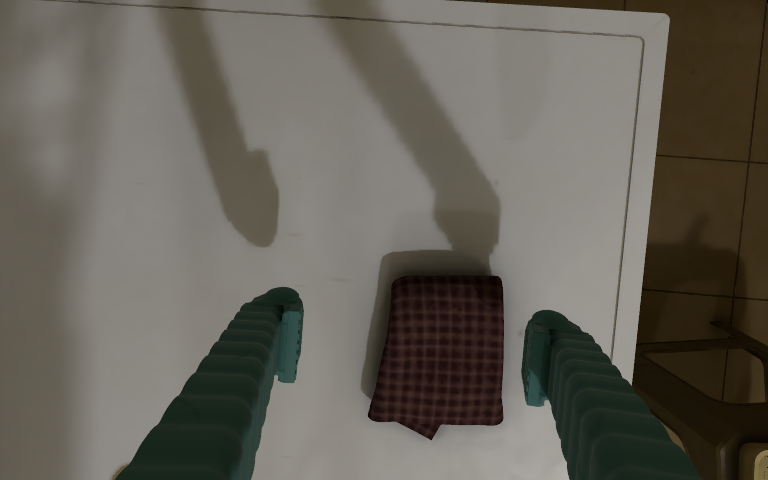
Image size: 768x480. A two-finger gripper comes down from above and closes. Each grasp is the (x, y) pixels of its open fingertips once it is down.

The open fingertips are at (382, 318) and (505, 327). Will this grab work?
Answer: Yes

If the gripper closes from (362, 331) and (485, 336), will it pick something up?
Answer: No

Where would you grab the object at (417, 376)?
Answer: [[383, 320], [505, 334]]

